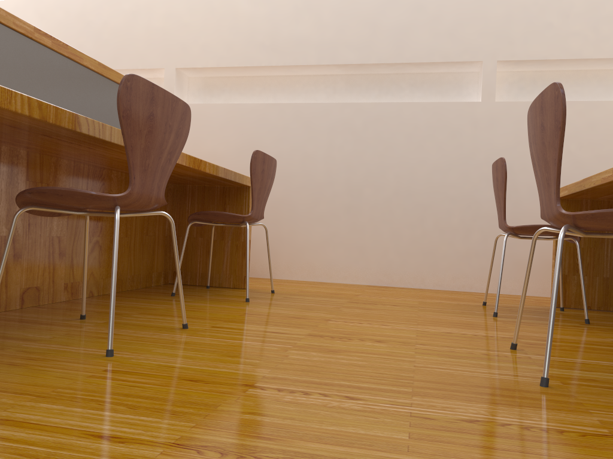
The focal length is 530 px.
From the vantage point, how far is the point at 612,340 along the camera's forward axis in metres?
1.81

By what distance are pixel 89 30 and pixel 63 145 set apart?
2723 mm

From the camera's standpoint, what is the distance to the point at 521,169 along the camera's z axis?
3.30 m

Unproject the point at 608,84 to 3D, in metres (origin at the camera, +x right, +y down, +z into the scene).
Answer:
(1.94, -0.93, 3.41)

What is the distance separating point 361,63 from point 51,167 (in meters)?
2.21

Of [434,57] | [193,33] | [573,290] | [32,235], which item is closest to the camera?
[32,235]

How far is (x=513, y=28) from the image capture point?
333 cm

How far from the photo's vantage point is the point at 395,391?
1077mm

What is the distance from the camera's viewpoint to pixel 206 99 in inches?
157

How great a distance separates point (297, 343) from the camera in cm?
151

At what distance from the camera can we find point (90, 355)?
1.25 metres

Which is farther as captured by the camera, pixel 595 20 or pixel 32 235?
pixel 595 20

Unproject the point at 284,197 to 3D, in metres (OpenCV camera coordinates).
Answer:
(-0.15, -0.22, 3.63)

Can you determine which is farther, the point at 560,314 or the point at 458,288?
the point at 458,288

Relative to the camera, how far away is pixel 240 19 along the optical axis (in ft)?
12.2

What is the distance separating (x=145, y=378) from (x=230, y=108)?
114 inches

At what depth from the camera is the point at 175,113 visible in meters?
1.51

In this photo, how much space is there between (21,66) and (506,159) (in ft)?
8.80

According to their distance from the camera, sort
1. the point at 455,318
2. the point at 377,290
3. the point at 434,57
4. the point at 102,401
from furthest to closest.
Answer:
1. the point at 434,57
2. the point at 377,290
3. the point at 455,318
4. the point at 102,401

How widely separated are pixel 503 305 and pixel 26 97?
2.32m

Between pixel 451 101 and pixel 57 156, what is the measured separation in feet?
7.88

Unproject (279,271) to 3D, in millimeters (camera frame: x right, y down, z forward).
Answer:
(-182, 288, 3621)

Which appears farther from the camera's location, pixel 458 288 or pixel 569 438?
pixel 458 288
